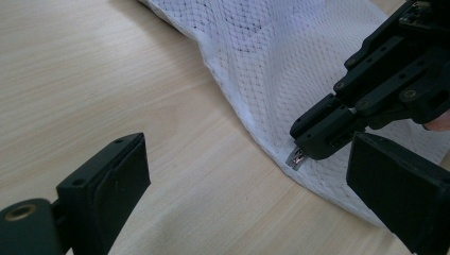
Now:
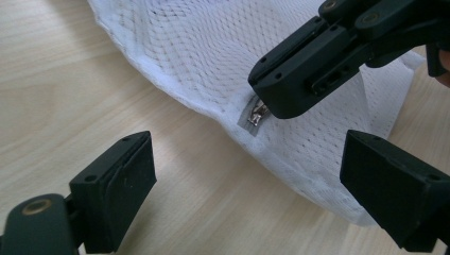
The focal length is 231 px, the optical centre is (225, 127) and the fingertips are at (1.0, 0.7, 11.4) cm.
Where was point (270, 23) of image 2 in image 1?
[325, 53]
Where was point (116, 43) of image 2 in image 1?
[215, 79]
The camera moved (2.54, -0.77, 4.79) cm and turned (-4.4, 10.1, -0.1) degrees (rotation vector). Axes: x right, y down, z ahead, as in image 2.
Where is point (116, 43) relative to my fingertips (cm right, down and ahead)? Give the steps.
Match in image 1: (215, 79)
Lens distortion: small
With the camera's turn undone = (215, 79) rotated by (4.4, -10.1, 0.1) degrees = (173, 59)
Shift in x = 173 - 116 = 57 px
Pixels from centre = 173 - 225 = -52 px
Depth = (focal length · move right - pixels from centre · move ahead) / shift = (231 · 2.54 - (-52) · 4.79) / 57 = (586.74 - (-249.08)) / 57 = 835.82 / 57 = 14.7 cm
Right of the camera = (x - centre x) · depth / focal length = (116 - 225) · 14.7 / 231 = -6.9 cm
Down from the camera = (y - centre y) · depth / focal length = (43 - 127) · 14.7 / 231 = -5.3 cm
Offset = (right, down, depth) - fingertips = (-6.9, -5.3, 14.7) - (1.0, 0.7, 11.4) = (-7.9, -6.0, 3.3) cm
Between the fingers? no
